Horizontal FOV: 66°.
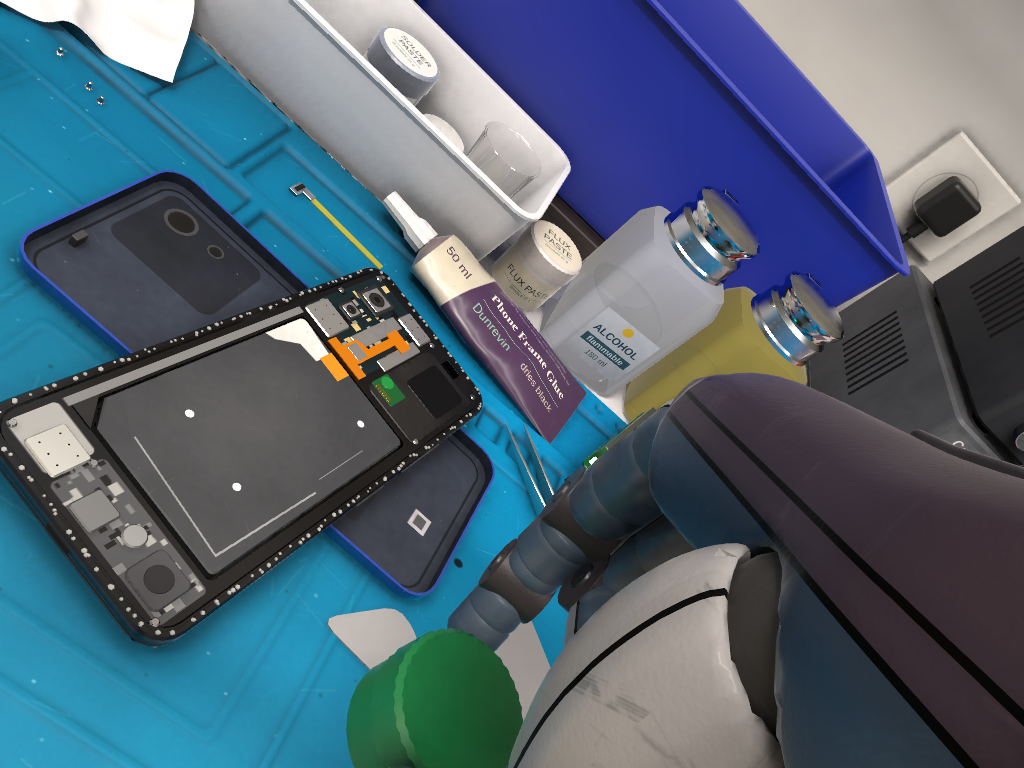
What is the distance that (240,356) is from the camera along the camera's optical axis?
0.249 m

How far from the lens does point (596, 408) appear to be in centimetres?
39.2

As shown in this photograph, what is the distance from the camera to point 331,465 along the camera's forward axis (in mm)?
249

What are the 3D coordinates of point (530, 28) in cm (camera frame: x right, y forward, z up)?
(0.9, 40.2, 18.1)

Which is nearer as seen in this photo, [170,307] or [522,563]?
[522,563]

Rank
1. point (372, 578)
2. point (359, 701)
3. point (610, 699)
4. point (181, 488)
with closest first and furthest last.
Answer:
point (610, 699) < point (359, 701) < point (181, 488) < point (372, 578)

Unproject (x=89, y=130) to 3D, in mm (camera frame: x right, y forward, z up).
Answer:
(-147, 275, 88)

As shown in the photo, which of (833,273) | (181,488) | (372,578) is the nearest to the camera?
(181,488)

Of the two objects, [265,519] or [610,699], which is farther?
[265,519]

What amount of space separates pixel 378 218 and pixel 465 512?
5.64 inches

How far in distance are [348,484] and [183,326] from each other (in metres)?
0.074

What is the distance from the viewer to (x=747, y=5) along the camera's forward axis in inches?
25.05

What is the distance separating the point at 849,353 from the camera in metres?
0.580

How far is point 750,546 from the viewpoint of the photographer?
0.082 m

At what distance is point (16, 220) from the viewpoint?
0.780 feet

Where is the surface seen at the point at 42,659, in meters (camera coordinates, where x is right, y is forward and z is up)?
(-0.108, 0.182, -0.063)

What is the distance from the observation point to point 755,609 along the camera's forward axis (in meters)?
0.073

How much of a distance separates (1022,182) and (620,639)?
0.737 meters

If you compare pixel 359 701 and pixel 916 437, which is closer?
pixel 916 437

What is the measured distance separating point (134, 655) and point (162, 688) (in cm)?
1.1

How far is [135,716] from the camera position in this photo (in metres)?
0.188

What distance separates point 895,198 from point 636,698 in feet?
2.335

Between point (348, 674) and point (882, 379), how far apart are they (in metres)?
0.427
